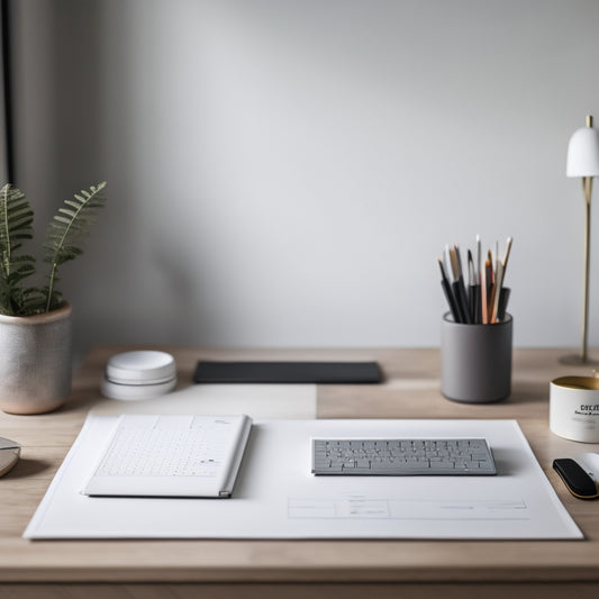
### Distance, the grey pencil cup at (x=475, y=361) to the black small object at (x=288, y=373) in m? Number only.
0.31

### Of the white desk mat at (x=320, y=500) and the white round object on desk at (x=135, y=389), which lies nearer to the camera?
white desk mat

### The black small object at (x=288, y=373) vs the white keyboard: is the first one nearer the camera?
nope

